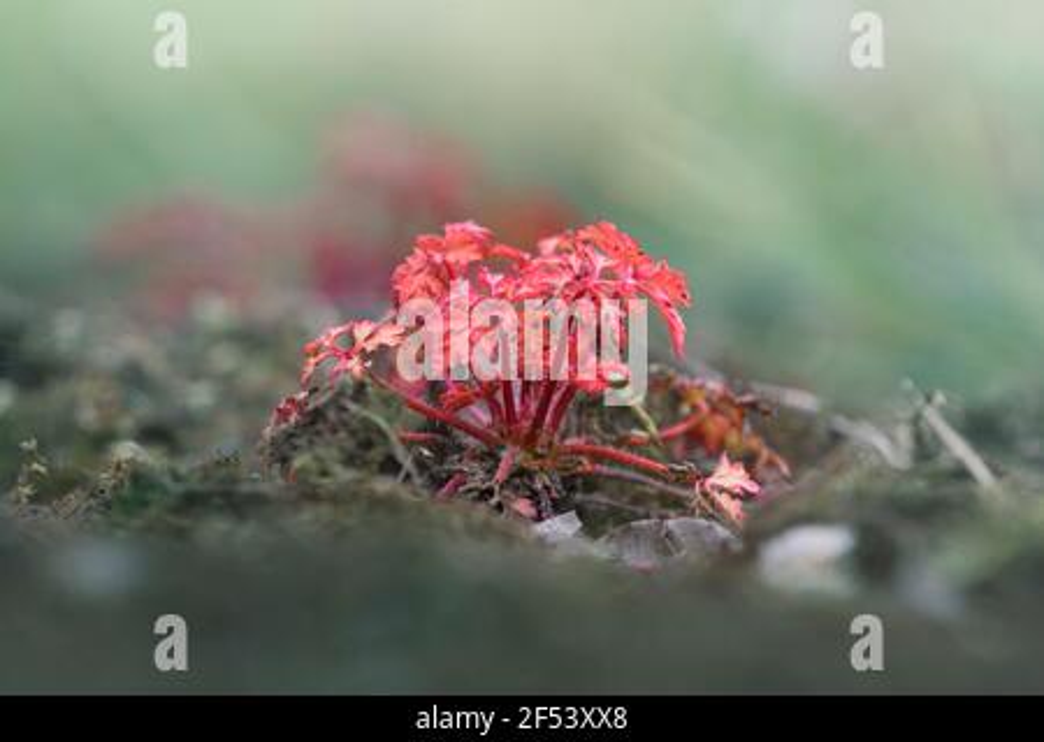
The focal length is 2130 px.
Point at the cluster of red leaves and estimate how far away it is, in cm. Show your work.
Position in the image: (546, 399)
Endpoints: (328, 330), (783, 464)
Span in the image = √((783 − 328)² + (464 − 330)²) = 474 px
Actual span ≈ 9.8 cm
Depth = focal length × actual span ÷ span in the image = 2130 × 9.8 ÷ 474 = 44.0 cm
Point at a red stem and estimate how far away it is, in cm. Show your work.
Position in the image: (439, 413)
Endpoints: (370, 376), (499, 444)
Span in the image = √((499 − 370)² + (444 − 376)²) = 146 px
Actual span ≈ 3.0 cm
Depth = focal length × actual span ÷ span in the image = 2130 × 3.0 ÷ 146 = 43.8 cm
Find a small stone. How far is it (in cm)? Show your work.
Position in the image: (808, 559)
Endpoints: (759, 564), (850, 553)
Span in the image = √((850 − 759)² + (564 − 553)²) = 92 px
Actual span ≈ 1.5 cm
Depth = focal length × actual span ÷ span in the image = 2130 × 1.5 ÷ 92 = 34.7 cm
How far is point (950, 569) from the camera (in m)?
0.346
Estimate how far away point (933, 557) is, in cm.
34.9
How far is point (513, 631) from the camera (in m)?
0.336
